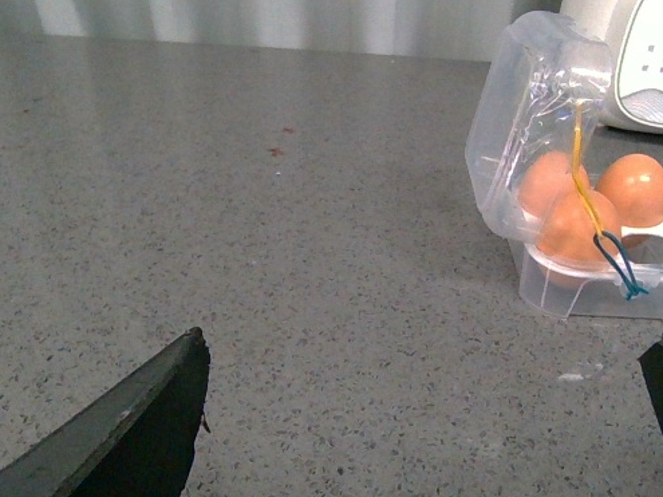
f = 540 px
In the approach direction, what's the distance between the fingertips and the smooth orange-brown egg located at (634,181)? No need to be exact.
The smooth orange-brown egg located at (634,181) is 8 inches ahead.
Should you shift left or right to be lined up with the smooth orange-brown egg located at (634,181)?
Confirmed: right.
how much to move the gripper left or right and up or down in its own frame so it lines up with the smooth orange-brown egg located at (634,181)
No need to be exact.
The alignment correction needed for the smooth orange-brown egg located at (634,181) in the gripper's frame is 5 inches right and 2 inches down.
